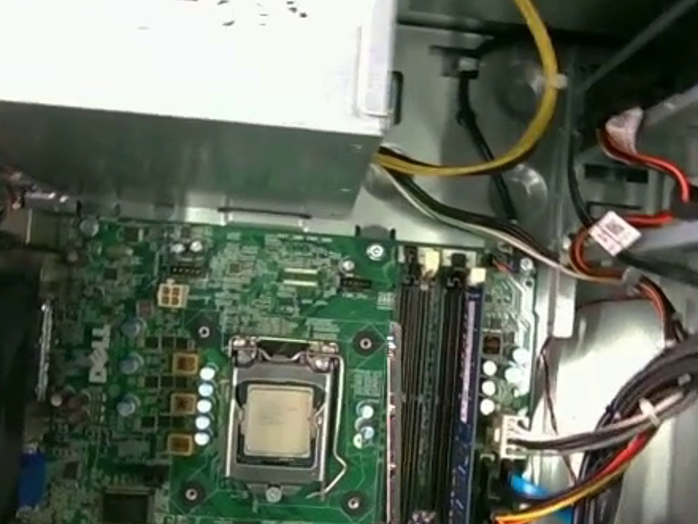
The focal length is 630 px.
(1) checking depth order, the surface at (275, 165) or the surface at (348, 88) nearer the camera?
A: the surface at (275, 165)
B: the surface at (348, 88)
Solution: B
(2) checking depth order, the surface at (113, 16) or the surface at (459, 273) nearer the camera?
A: the surface at (113, 16)
B: the surface at (459, 273)
Solution: A
(3) Camera-to-surface at (57, 188) range?
A: 17.1 cm
B: 6.5 cm
C: 10.5 cm
D: 27.8 cm
Solution: D
(4) how far apart the surface at (275, 165) and the surface at (113, 16)
A: 6.4 cm
B: 13.7 cm
Solution: A
